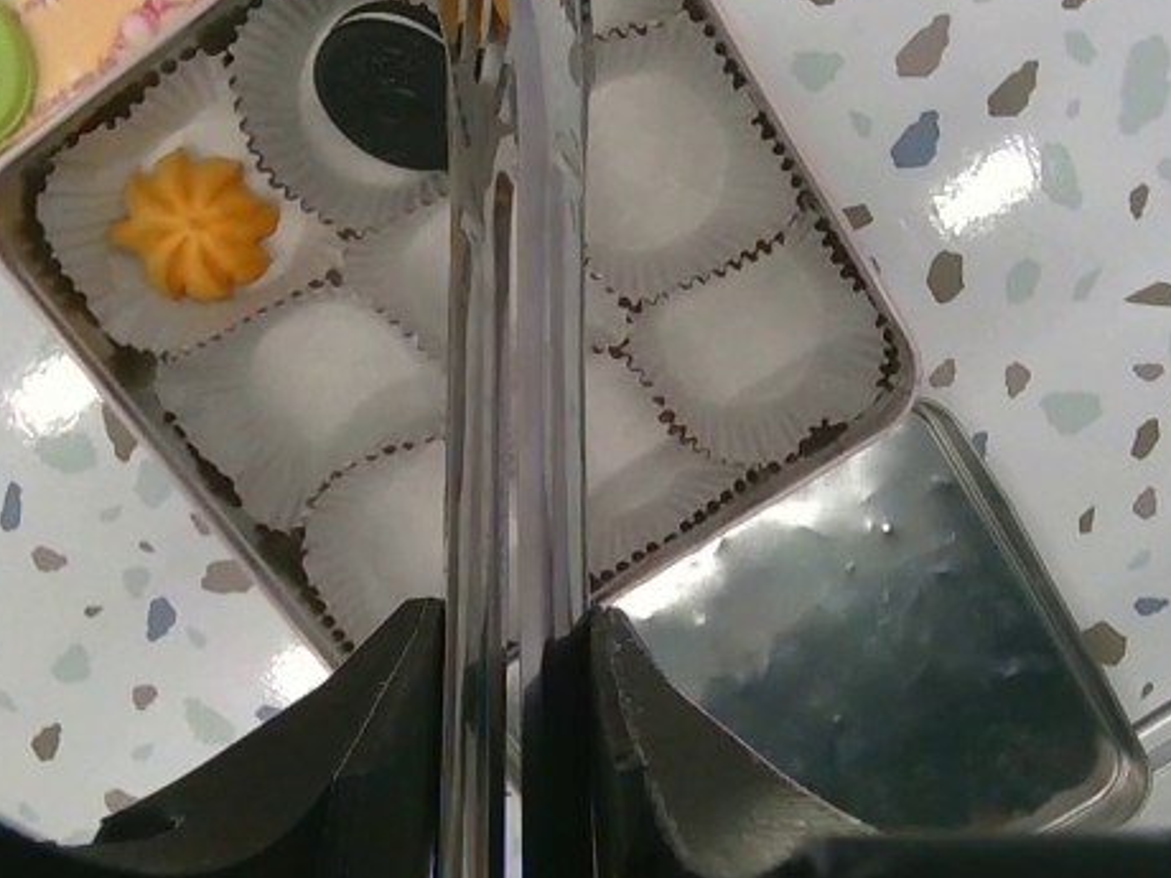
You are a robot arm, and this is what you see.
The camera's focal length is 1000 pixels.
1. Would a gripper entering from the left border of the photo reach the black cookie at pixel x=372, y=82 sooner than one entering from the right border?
Yes
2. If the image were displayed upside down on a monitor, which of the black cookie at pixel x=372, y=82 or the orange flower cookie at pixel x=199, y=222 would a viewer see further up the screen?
The orange flower cookie
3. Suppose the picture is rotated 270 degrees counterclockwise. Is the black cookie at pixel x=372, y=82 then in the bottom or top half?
Top
